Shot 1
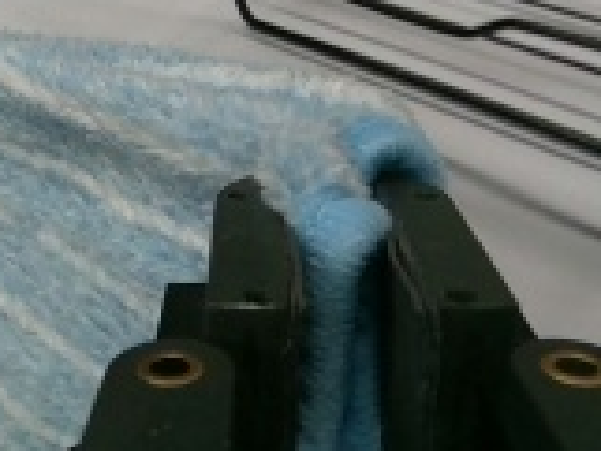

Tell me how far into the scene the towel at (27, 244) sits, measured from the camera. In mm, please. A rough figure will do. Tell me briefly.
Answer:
Estimated at 158 millimetres.
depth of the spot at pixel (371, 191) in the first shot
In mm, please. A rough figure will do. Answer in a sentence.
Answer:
I'd say 99 millimetres.
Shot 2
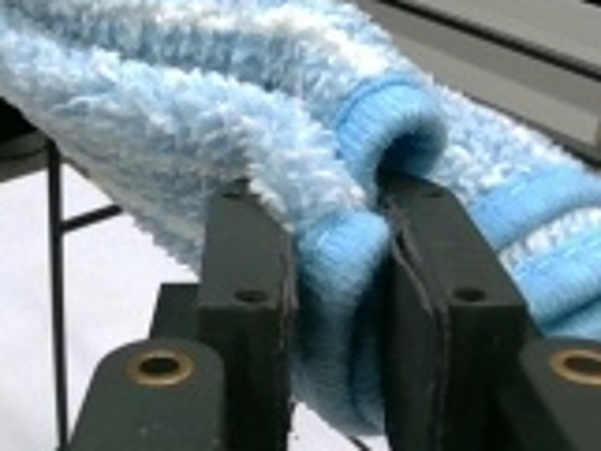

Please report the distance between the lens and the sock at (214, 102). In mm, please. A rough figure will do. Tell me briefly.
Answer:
Maybe 114 millimetres.
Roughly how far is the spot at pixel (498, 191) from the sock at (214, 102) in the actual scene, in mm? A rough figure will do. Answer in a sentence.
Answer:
It comes to 41 millimetres.
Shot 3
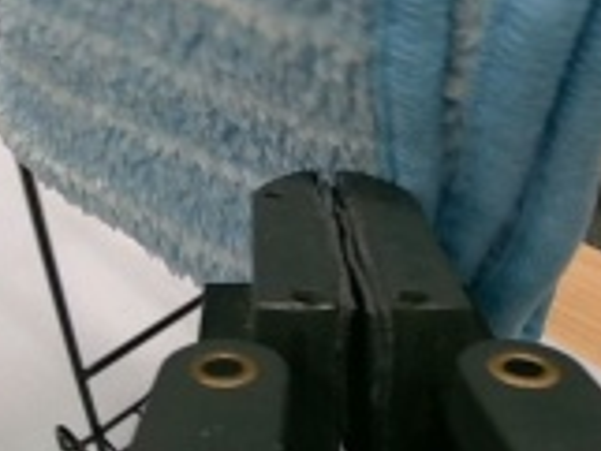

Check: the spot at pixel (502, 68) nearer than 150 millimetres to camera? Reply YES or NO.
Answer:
YES
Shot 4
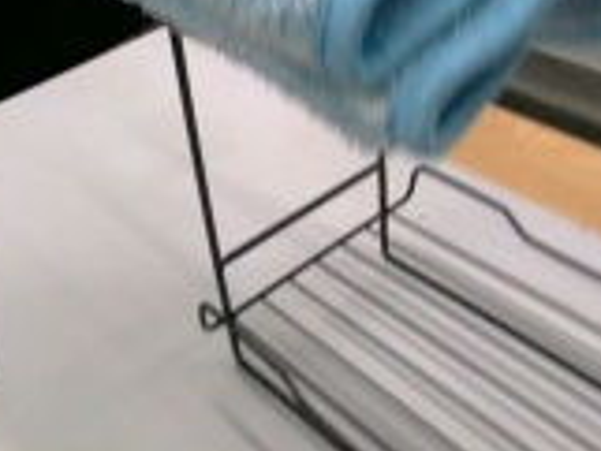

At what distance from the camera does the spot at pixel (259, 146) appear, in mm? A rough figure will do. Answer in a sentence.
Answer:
The depth is 545 millimetres.
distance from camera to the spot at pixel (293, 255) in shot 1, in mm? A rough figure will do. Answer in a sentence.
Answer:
I'd say 85 millimetres.
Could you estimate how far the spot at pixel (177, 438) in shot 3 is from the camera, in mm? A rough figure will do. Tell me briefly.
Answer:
About 61 millimetres.
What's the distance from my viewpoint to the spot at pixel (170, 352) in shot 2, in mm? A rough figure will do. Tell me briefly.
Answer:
About 70 millimetres from the camera.
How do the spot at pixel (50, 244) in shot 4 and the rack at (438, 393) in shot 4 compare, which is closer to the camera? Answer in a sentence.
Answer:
The rack at (438, 393) in shot 4 is closer.
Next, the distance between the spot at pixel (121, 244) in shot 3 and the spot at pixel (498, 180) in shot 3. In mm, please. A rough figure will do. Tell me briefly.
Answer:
approx 367 millimetres
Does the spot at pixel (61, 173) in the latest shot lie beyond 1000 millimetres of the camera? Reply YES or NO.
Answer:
NO
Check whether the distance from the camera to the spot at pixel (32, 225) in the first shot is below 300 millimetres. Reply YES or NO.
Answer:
YES
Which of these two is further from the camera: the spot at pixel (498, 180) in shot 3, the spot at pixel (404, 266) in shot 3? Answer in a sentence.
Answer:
The spot at pixel (498, 180) in shot 3 is the more distant one.
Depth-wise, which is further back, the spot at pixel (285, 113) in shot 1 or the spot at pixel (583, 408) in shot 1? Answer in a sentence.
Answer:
My answer is the spot at pixel (285, 113) in shot 1.
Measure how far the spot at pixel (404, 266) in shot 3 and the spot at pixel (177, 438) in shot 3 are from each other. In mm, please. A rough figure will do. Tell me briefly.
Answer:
Around 33 millimetres, point to point.
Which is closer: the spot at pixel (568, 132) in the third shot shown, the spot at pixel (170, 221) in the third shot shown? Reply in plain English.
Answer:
The spot at pixel (568, 132) in the third shot shown, I think.
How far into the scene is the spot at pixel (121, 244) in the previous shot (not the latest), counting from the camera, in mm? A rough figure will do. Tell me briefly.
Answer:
462 millimetres.
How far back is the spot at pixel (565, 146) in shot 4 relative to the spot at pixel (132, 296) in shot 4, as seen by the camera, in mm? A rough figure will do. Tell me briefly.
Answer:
Close to 104 millimetres.
